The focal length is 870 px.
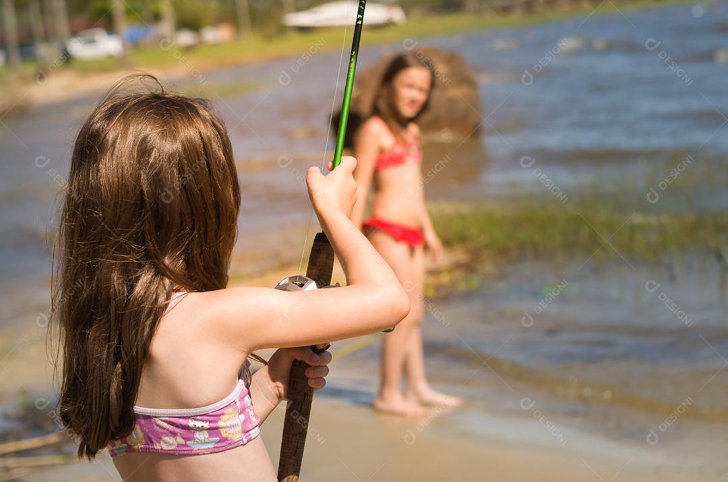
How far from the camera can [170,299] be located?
1620 mm

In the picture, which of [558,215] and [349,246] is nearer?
[349,246]

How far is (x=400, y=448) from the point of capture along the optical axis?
11.7 ft

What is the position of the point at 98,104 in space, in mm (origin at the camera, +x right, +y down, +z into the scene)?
(-534, -275, 1749)

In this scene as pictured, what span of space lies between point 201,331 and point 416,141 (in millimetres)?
3118

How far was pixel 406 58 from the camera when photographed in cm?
442

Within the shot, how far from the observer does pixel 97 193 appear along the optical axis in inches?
63.2

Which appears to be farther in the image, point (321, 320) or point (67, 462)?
point (67, 462)

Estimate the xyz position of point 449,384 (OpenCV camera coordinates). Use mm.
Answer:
(434, 725, 4402)

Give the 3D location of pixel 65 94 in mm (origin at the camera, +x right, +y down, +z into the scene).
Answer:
(-12002, -5886, 35062)

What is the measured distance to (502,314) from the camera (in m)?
5.45

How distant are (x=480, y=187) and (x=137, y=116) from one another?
28.7 ft

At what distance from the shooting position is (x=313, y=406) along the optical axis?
403 cm

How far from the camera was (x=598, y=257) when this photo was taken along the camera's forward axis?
20.9 feet

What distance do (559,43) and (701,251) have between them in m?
25.5

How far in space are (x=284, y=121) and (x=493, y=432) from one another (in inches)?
595

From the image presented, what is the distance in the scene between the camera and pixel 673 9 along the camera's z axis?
36656 millimetres

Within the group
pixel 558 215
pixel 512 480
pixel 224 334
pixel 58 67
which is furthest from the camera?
pixel 58 67

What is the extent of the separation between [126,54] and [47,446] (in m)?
44.9

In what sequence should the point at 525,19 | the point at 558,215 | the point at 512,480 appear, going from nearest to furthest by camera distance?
the point at 512,480, the point at 558,215, the point at 525,19

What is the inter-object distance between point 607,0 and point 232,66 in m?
21.3

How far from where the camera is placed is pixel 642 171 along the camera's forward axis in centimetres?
1016

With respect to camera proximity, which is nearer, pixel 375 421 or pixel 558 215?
pixel 375 421
